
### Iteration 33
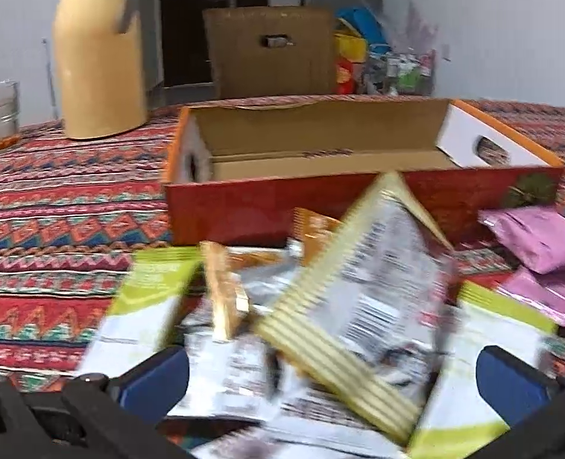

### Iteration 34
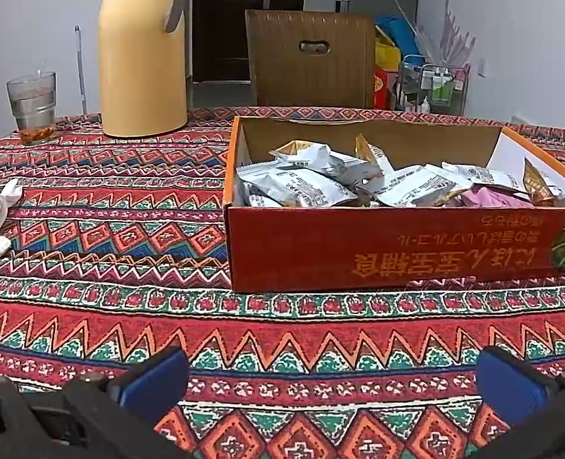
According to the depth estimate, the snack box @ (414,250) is 31 cm from the camera.
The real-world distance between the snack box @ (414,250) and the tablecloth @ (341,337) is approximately 8 cm.
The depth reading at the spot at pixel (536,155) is 43 cm.
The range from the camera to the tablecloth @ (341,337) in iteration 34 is 28 cm.
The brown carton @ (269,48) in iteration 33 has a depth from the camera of 123 cm.
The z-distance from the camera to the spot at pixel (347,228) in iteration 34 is 30 cm.
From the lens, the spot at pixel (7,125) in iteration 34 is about 269 cm away.
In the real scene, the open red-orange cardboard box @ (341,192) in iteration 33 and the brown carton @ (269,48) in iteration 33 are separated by 105 cm, point to point.
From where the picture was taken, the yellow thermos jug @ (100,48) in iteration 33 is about 58 cm away.
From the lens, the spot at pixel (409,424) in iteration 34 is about 22 cm away.
